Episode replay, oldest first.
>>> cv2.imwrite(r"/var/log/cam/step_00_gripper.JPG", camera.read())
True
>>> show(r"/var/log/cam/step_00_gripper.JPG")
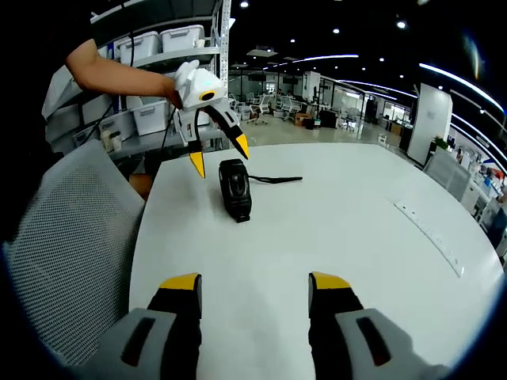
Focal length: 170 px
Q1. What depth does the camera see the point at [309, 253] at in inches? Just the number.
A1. 9.3

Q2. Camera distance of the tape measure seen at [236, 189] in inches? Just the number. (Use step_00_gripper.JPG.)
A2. 10.8

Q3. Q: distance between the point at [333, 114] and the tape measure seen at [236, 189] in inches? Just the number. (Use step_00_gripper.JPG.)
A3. 208.0

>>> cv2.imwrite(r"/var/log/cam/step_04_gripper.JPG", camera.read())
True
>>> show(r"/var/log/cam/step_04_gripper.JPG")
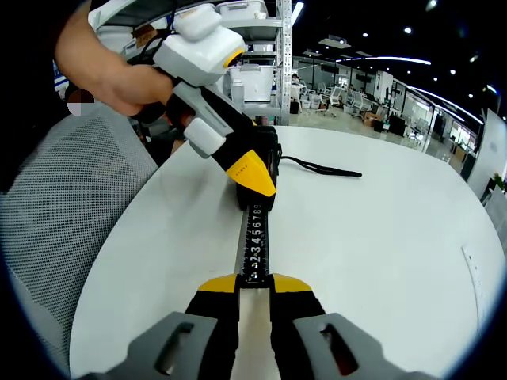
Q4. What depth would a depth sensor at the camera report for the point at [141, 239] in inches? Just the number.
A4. 6.4

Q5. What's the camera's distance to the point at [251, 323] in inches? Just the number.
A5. 4.1

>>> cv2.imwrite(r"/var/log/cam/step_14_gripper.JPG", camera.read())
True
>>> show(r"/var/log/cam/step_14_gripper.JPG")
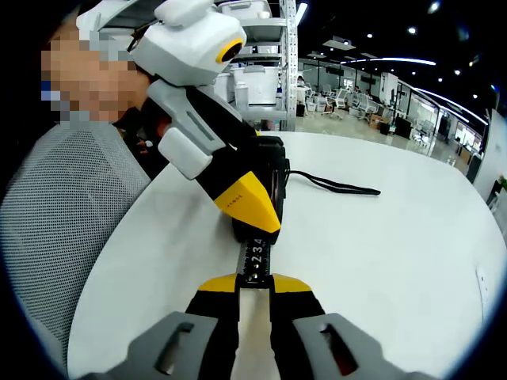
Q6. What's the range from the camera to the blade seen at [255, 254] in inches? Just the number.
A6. 5.3

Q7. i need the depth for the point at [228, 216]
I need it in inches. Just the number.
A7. 7.4

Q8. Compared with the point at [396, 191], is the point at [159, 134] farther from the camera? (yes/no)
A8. No.

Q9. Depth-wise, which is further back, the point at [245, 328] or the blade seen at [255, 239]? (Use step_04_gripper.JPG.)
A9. blade seen at [255, 239]

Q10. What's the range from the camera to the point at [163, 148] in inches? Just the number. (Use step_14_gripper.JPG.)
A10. 3.6

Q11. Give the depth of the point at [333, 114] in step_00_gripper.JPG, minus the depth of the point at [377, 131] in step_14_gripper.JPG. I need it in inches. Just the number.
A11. 44.8

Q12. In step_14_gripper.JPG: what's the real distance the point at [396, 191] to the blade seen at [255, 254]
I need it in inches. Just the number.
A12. 10.3

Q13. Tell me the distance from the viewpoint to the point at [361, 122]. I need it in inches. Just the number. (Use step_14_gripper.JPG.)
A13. 141.6

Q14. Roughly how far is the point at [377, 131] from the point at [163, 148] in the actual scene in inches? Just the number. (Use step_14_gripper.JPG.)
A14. 182.3

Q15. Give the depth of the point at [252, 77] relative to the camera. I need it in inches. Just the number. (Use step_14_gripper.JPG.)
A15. 33.0

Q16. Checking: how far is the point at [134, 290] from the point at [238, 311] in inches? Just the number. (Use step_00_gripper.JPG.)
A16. 5.9

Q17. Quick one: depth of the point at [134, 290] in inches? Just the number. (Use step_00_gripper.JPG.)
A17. 6.4

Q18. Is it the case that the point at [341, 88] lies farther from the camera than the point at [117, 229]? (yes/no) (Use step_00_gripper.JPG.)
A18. Yes.

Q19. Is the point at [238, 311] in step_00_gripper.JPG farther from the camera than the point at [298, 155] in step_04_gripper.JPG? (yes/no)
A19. No.

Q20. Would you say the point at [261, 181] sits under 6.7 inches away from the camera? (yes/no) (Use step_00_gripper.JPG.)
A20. No.

